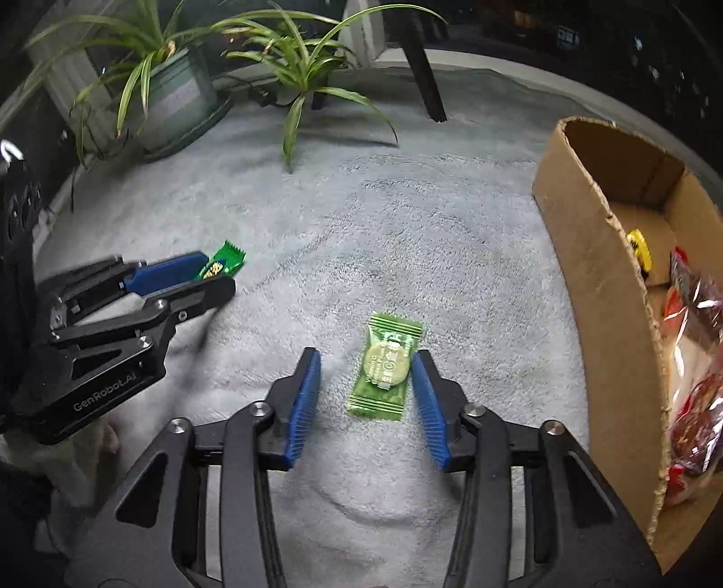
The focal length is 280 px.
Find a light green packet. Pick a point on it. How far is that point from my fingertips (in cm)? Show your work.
Where the fingertips would meet: at (364, 362), depth ~ 12.9 cm
Light green packet: at (392, 339), depth ~ 13.0 cm
Forward = object depth - fingertip depth = 13.0 - 12.9 = 0.1 cm
Right of the fingertips ~ 1.3 cm
Down from the fingertips ~ -1.1 cm
Total distance = sqrt(forward**2 + right**2 + down**2) = sqrt(0.1**2 + 1.3**2 + (-1.1)**2) = 1.7 cm
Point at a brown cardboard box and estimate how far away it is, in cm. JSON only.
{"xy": [593, 207], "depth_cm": 8.5}
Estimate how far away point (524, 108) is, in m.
0.211
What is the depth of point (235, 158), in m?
0.223
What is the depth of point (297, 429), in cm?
7.4
